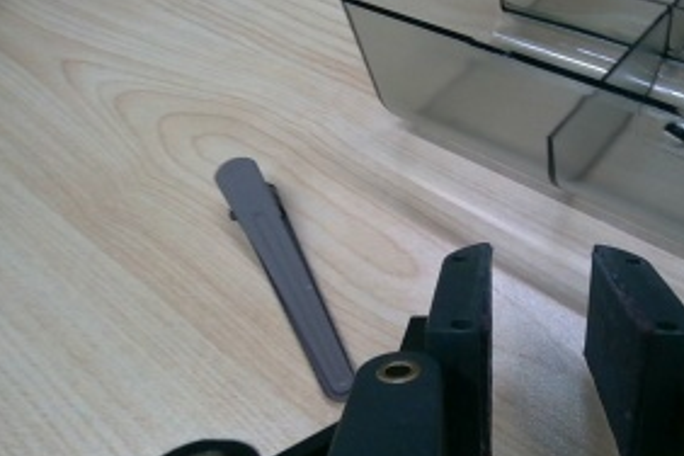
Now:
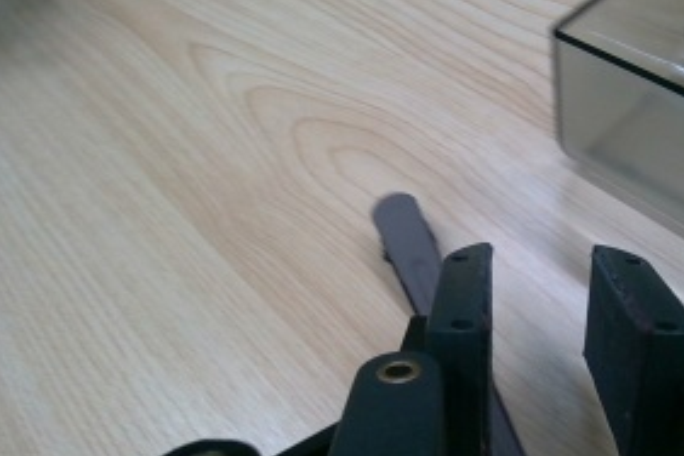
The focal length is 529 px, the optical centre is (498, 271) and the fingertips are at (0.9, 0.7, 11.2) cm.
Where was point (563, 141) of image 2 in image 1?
[384, 100]
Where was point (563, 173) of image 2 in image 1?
[400, 134]
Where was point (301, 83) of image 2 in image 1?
[168, 84]
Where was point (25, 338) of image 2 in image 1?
out of view
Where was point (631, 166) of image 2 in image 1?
[458, 120]
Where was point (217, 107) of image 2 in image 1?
[86, 113]
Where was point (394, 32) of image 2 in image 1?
[255, 33]
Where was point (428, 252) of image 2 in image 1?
[267, 206]
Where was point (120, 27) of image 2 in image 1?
out of view
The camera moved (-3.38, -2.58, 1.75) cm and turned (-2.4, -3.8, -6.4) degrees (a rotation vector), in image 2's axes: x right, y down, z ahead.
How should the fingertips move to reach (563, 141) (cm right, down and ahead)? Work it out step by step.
Match in image 1: (384, 100)
Lens distortion: small
With the camera's turn undone = (384, 100) rotated by (2.4, 3.8, 6.4) degrees = (440, 67)
Disparity in x = 440 − 563 = -123 px
Pixels from centre = 440 − 498 = -58 px
Depth = (focal length × move right − pixels from centre × move ahead) ÷ disparity = (529 × (-3.38) − (-58) × 1.75) ÷ (-123) = (-1788.02 − (-101.5)) ÷ (-123) = -1686.52 ÷ (-123) = 13.7 cm
Right of the camera = (x − centre x) × depth ÷ focal length = (563 − 498) × 13.7 ÷ 529 = 1.7 cm
Down from the camera = (y − centre y) × depth ÷ focal length = (141 − 271) × 13.7 ÷ 529 = -3.4 cm
Offset = (right, down, depth) − fingertips = (1.7, -3.4, 13.7) − (0.9, 0.7, 11.2) = (0.8, -4.1, 2.5) cm
Would the fingertips close on that exact spot? no
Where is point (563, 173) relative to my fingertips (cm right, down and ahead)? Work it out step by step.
Match in image 1: (400, 134)
Lens distortion: small
With the camera's turn undone = (400, 134) rotated by (2.4, 3.8, 6.4) degrees = (452, 103)
Disparity in x = 452 − 563 = -111 px
Pixels from centre = 452 − 498 = -46 px
Depth = (focal length × move right − pixels from centre × move ahead) ÷ disparity = (529 × (-3.38) − (-46) × 1.75) ÷ (-111) = (-1788.02 − (-80.5)) ÷ (-111) = -1707.52 ÷ (-111) = 15.4 cm
Right of the camera = (x − centre x) × depth ÷ focal length = (563 − 498) × 15.4 ÷ 529 = 1.9 cm
Down from the camera = (y − centre y) × depth ÷ focal length = (173 − 271) × 15.4 ÷ 529 = -2.9 cm
Offset = (right, down, depth) − fingertips = (1.9, -2.9, 15.4) − (0.9, 0.7, 11.2) = (1.0, -3.6, 4.2) cm
Would the fingertips close on that exact spot? no
